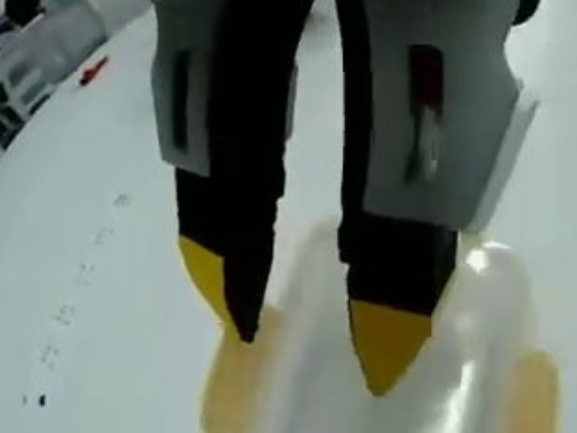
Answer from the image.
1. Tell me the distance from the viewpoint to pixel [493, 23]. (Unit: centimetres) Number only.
5.2
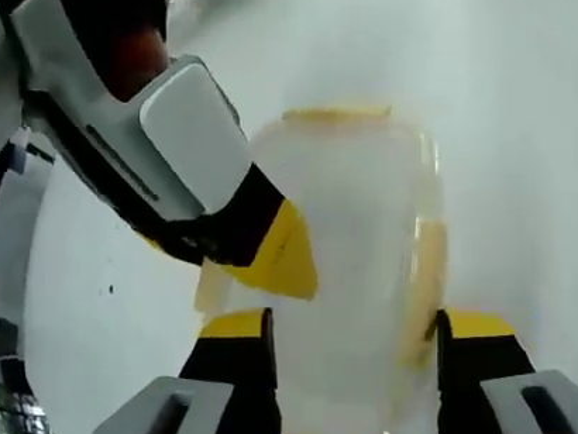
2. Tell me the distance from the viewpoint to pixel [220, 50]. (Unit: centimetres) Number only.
36.1
